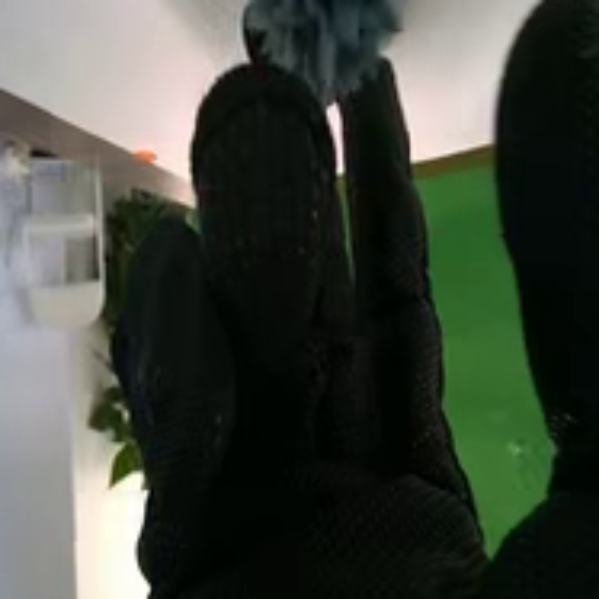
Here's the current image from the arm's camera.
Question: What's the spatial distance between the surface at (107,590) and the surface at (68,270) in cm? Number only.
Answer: 126

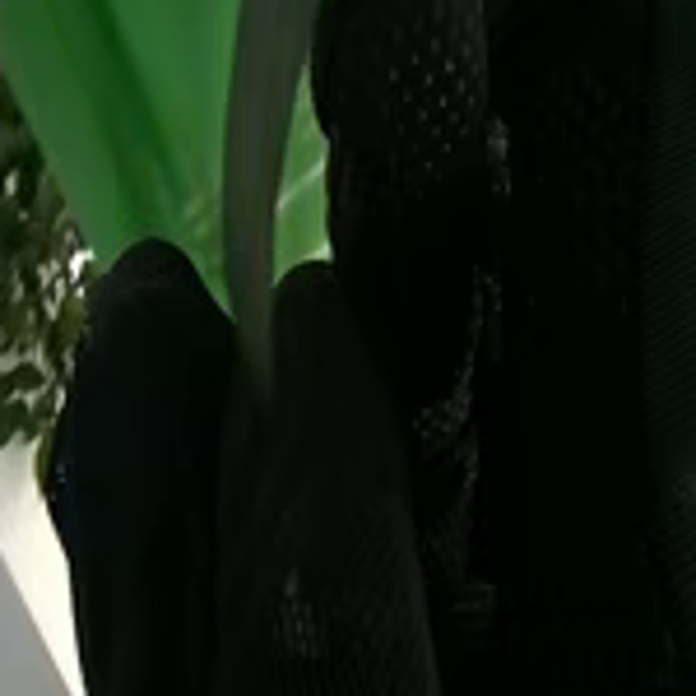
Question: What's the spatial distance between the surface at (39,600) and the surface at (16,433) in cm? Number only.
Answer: 47

